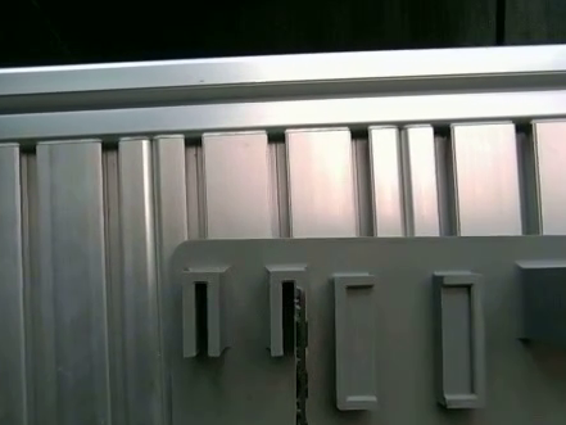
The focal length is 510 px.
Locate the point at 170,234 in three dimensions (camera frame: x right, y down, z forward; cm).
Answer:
(-5.3, 1.0, 23.8)

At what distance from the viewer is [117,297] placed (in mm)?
234

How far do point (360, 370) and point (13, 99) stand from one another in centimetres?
20.6

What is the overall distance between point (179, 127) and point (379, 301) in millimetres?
124

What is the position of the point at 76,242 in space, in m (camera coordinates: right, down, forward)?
(-0.098, 0.014, 0.236)

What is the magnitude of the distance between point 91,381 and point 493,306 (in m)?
0.189

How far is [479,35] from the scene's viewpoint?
3.564ft

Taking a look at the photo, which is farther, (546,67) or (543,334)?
(546,67)

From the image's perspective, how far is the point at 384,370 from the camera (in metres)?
0.228

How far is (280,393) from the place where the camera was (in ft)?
0.739

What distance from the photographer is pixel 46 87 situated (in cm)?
24.3

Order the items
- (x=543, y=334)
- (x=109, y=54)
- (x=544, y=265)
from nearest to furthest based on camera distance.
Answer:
(x=543, y=334), (x=544, y=265), (x=109, y=54)

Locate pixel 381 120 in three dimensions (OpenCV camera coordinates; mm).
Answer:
(47, -44, 248)

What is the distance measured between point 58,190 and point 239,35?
90.2 centimetres

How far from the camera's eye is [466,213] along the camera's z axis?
244mm

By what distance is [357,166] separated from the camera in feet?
0.824

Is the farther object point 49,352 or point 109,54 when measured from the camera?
point 109,54

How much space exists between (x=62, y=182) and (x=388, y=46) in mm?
952

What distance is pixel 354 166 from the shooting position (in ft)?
0.822

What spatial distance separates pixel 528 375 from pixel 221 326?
14.2cm

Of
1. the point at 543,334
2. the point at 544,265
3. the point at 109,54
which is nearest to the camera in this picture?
the point at 543,334

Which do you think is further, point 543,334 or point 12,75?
point 12,75

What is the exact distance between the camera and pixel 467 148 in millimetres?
248
